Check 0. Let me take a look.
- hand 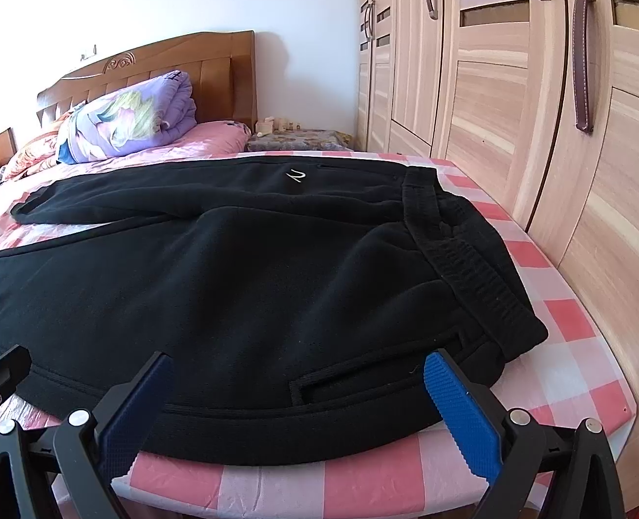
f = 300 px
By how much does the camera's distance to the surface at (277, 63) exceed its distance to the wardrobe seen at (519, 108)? around 116.6 cm
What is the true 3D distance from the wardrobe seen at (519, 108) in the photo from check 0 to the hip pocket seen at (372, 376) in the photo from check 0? around 43.6 cm
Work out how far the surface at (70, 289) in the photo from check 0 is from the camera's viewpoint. around 23.1 cm
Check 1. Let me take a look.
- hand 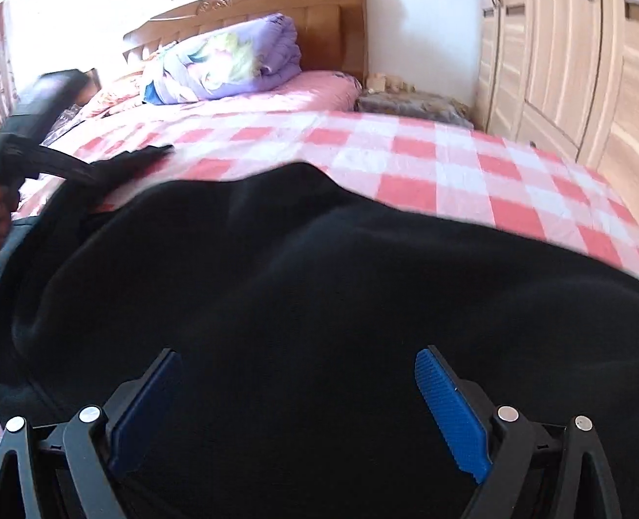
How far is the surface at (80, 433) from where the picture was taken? around 4.8 cm
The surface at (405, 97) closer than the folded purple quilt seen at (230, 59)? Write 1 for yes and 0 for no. 0
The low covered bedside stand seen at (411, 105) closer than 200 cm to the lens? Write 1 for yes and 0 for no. 1
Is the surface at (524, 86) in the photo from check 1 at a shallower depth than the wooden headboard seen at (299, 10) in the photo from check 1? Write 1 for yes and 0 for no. 1
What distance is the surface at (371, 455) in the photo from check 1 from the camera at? around 10.9 cm
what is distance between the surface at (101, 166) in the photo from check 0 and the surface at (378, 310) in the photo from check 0 around 133.1 cm
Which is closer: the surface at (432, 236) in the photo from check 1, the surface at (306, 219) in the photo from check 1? the surface at (432, 236) in the photo from check 1
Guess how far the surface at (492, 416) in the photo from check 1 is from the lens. around 6.5 cm
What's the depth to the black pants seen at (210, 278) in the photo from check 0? around 23.4 cm
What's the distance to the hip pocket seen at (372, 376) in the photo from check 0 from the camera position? around 16.8 cm
